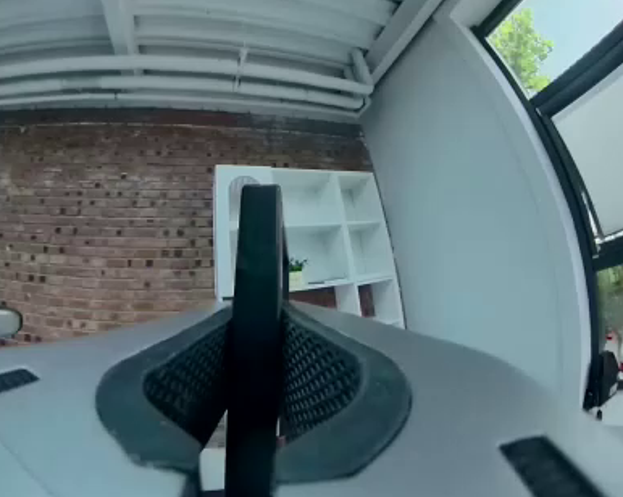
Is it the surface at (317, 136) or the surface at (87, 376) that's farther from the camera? the surface at (317, 136)
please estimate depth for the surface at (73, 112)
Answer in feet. 3 feet
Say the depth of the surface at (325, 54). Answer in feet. 5 feet
